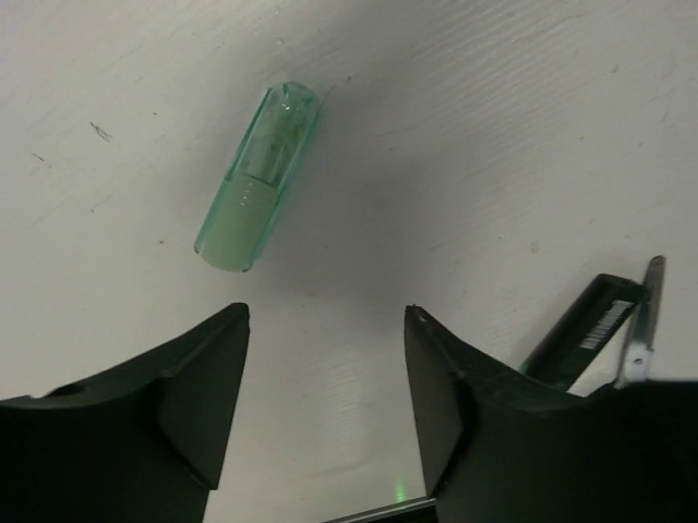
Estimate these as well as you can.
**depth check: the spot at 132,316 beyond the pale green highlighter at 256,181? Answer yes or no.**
yes

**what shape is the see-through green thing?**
It's elongated, like a short stubby stick.

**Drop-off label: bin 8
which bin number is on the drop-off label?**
The label says bin 8.

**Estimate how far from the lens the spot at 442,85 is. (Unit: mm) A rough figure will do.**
approx. 154 millimeters

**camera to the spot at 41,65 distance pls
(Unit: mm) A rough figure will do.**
approx. 150 millimeters

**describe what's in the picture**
A pale surface with a translucent green plastic item on it, a dark item with a barcode label next to a metal tool on the right, and two black gripper jaws in the foreground.

